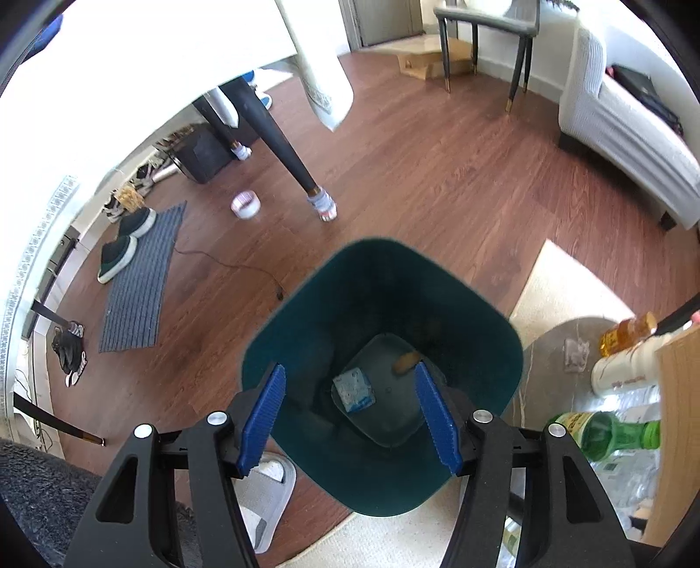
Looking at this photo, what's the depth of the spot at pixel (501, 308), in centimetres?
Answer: 49.0 cm.
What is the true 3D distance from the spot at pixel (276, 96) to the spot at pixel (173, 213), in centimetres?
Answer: 87.7 cm.
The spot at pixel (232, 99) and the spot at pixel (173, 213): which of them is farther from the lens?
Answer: The spot at pixel (173, 213).
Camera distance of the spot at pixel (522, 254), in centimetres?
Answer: 52.7 cm.
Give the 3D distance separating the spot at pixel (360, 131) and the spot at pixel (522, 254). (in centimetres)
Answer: 66.8 cm.
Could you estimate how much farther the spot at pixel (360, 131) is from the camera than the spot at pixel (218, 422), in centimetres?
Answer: 74.8 cm.
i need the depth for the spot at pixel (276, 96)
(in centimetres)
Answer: 113.8 cm.
